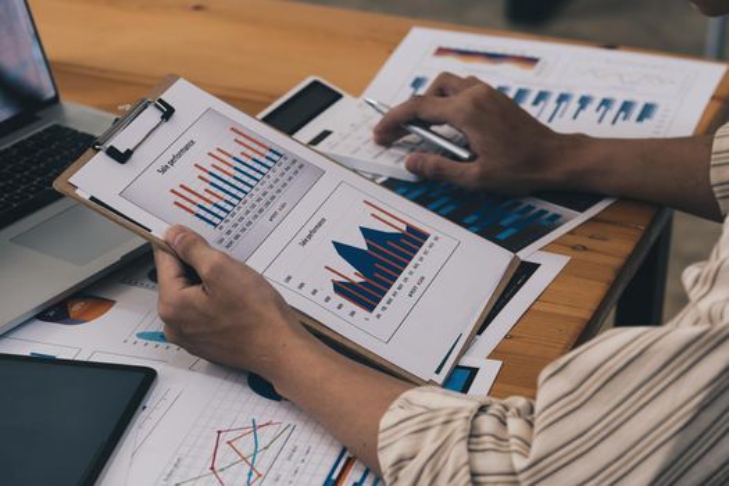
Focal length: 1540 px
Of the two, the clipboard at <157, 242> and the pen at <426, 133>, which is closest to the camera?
the clipboard

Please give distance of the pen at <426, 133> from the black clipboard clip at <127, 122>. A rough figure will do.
29 cm

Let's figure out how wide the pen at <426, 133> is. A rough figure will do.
1 cm

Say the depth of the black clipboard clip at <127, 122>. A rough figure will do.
115 cm

